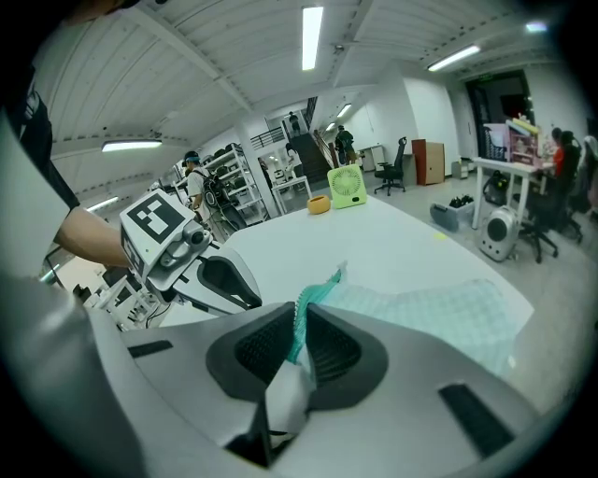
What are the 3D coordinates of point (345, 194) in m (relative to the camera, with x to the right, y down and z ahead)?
(0.172, -0.164, 0.528)

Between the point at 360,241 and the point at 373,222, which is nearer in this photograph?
the point at 360,241

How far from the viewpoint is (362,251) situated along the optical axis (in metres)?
0.284

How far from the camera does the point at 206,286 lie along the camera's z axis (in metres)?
0.145

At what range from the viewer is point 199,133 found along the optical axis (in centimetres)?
268.1

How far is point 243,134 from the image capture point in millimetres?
2845

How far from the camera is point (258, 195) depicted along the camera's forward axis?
3.469m

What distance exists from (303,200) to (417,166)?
2.920 metres

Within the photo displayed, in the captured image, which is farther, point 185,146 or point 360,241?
point 185,146

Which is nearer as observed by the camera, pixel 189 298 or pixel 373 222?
pixel 189 298

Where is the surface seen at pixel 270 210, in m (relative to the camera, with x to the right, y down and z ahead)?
(-0.824, -0.700, 3.709)

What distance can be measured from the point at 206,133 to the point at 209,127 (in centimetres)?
17.9

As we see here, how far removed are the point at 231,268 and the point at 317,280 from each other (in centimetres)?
15.2

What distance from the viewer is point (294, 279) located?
277mm

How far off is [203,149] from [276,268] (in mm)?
7114

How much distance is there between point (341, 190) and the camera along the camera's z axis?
1.744ft

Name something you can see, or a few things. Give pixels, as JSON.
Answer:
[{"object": "teal zipper strip", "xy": [301, 322]}]

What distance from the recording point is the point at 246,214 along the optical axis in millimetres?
4080
